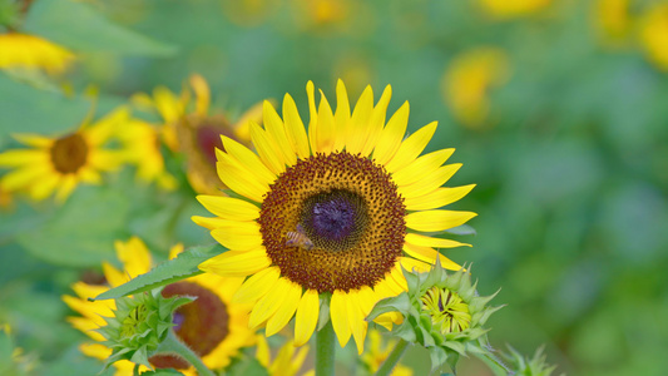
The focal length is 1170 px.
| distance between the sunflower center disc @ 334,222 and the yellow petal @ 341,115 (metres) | 0.052 |
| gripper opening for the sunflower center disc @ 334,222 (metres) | 0.070 |
